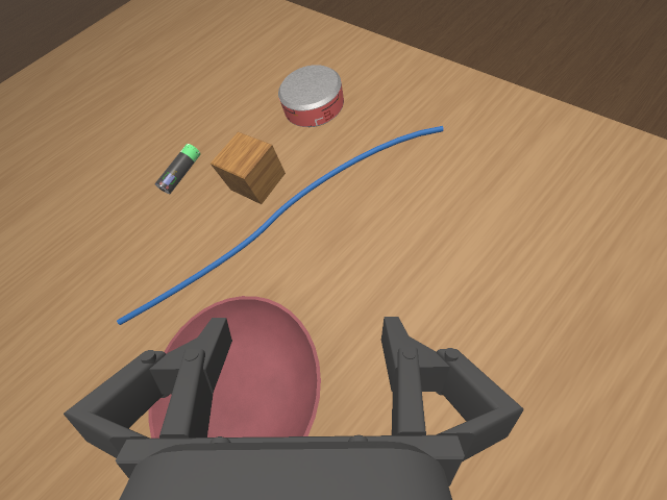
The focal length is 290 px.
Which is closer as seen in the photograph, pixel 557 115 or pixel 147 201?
pixel 557 115

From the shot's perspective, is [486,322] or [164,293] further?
[164,293]

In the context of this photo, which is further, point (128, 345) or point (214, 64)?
point (214, 64)

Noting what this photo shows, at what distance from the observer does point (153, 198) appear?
1.277ft

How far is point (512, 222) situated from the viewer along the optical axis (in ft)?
0.971

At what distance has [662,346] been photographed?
0.233 meters

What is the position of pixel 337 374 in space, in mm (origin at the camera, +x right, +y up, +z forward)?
(3, -111, 262)

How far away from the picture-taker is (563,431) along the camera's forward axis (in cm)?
22.0

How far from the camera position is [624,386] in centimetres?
22.6

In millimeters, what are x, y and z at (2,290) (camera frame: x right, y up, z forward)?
(-411, -50, 364)

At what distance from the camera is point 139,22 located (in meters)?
0.606

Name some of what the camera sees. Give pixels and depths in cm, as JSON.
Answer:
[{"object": "block", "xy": [249, 167], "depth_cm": 31.5}, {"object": "battery", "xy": [177, 169], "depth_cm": 38.0}, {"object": "bowl", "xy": [255, 372], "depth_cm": 27.0}, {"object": "can", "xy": [312, 96], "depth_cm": 37.2}]

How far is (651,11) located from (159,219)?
210.5cm

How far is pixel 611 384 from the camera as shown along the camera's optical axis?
22.8 centimetres

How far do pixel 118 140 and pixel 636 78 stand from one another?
68.47 inches

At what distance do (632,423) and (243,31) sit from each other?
71.7cm

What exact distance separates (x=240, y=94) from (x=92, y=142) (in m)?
0.246

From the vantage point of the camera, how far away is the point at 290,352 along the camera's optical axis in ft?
0.882
